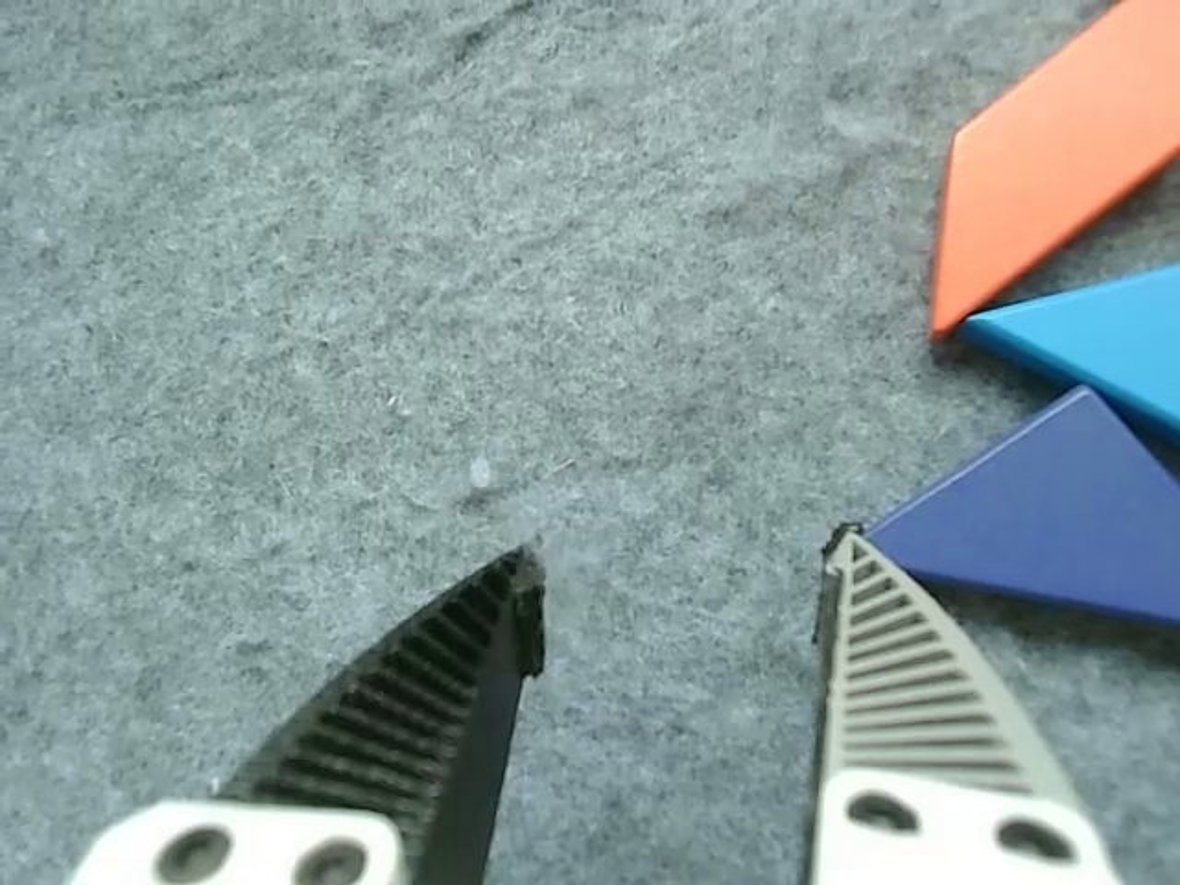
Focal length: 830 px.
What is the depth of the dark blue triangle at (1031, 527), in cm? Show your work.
True span ≈ 3.0 cm
Edge pixels: (1021, 595), (1052, 404)
Apparent span = √((1052 - 1021)² + (595 - 404)²) = 193 px
Distance from the camera = focal length × true span / apparent span = 830 × 3.0 / 193 = 12.9 cm
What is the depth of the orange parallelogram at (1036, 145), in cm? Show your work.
True span ≈ 2.6 cm
Edge pixels: (1000, 99), (1094, 217)
Apparent span = √((1094 - 1000)² + (217 - 99)²) = 151 px
Distance from the camera = focal length × true span / apparent span = 830 × 2.6 / 151 = 14.3 cm
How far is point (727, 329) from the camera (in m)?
0.154
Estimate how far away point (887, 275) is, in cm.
14.8
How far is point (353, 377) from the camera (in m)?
0.172
